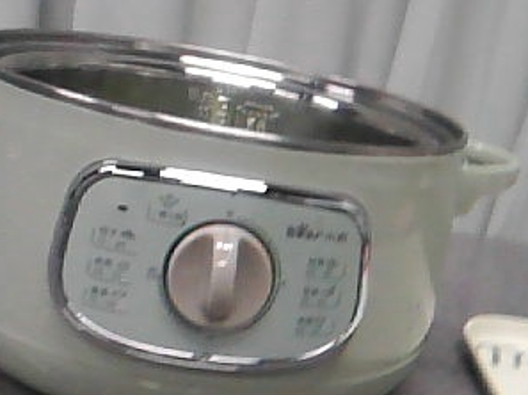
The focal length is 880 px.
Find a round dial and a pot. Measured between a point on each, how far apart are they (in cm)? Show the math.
Round dial: pixel (219, 267), depth ≈ 30.9 cm
Pot: pixel (192, 235), depth ≈ 31.3 cm
Offset across the image ≈ 1.5 cm
Depth offset = 31.3 - 30.9 = 0.4 cm
Total distance = √(offset across the image² + depth offset²) = √(1.5² + 0.4²) = 1.6 cm
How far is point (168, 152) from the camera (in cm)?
31.4
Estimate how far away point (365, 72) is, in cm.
76.8
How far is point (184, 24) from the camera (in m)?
0.740
